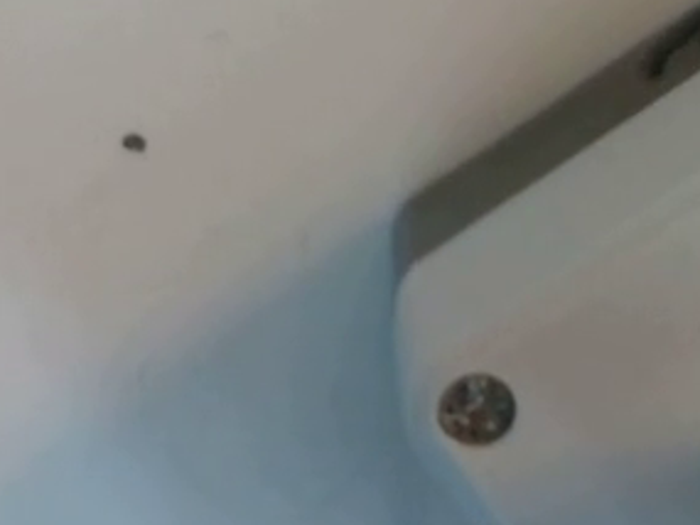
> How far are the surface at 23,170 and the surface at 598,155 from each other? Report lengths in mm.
98mm
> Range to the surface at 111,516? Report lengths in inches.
8.7in
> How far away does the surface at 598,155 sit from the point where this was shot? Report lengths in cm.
14.0cm
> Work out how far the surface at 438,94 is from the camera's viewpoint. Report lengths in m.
0.204m
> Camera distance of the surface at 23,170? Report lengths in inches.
8.3in
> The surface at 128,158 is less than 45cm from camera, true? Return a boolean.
true
